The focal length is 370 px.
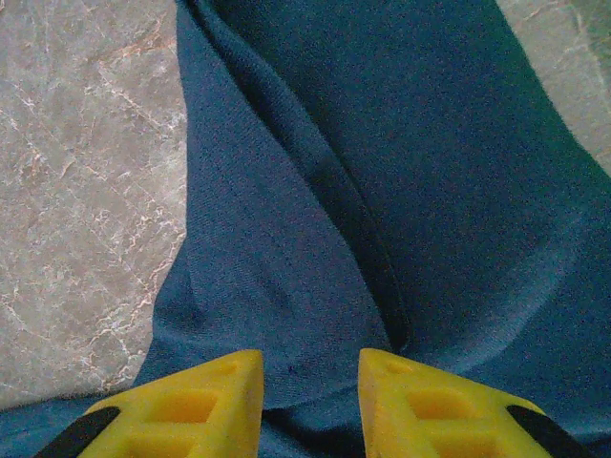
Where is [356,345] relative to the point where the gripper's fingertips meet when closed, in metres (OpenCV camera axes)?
(0.012, -0.003, 0.008)

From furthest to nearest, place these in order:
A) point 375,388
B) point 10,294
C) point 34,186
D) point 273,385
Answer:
point 10,294 → point 34,186 → point 273,385 → point 375,388

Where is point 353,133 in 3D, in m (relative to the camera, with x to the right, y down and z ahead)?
(0.011, -0.024, 0.096)

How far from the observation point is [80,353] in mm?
168

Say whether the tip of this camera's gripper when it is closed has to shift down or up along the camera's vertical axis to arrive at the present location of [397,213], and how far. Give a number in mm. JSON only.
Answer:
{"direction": "up", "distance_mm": 38}

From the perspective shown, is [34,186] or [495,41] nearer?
[495,41]

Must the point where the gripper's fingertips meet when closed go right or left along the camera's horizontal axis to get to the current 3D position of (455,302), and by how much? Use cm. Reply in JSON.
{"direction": "right", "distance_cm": 3.9}

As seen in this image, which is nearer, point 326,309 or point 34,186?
point 326,309

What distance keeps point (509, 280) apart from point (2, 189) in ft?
0.607

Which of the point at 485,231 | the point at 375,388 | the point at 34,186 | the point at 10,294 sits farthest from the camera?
the point at 10,294

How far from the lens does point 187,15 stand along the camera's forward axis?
0.094m

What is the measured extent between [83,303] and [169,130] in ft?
0.295

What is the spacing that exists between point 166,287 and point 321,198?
0.214 feet

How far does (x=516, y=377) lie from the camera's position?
0.098 meters

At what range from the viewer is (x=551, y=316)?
92 mm

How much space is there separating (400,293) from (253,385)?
46mm

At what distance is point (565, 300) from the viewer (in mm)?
90

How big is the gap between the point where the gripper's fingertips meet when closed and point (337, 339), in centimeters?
1.2

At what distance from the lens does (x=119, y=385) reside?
0.167 metres

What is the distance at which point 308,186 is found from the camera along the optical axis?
9.5 centimetres

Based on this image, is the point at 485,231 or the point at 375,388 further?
the point at 485,231

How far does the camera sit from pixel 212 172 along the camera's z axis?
100mm

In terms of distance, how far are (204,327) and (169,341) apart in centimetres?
2.1

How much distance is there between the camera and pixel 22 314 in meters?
0.171

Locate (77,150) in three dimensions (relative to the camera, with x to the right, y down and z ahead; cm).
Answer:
(-8.3, -2.7, 13.2)

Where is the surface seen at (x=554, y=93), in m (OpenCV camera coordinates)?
(0.057, -0.031, 0.087)

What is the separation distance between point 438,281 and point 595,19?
68 millimetres
